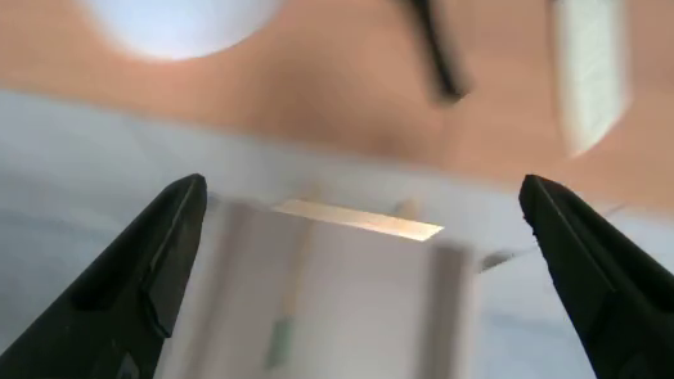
Prompt: I need the depth offset of pixel column 480, row 13 relative to pixel column 448, row 131, please.
A: 1.1 in B: 2.1 in
Response: B: 2.1 in

Prompt: I need the depth offset of pixel column 273, row 287 relative to pixel column 580, row 102, please.
A: 13.2 in B: 61.6 in C: 133.2 in D: 28.5 in
Response: A: 13.2 in

Prompt: Work out which of pixel column 269, row 269 and pixel column 530, row 43 is closer to the camera.
A: pixel column 530, row 43 B: pixel column 269, row 269
Response: A: pixel column 530, row 43

Prompt: What's the range from the camera to pixel column 313, row 99?
A: 11.9 in B: 47.4 in C: 94.6 in D: 23.7 in
Response: A: 11.9 in

Prompt: If I drew a straight line from pixel column 580, row 102 to pixel column 448, row 131, how long would it be?
A: 7.4 in B: 2.2 in C: 4.1 in
Response: C: 4.1 in

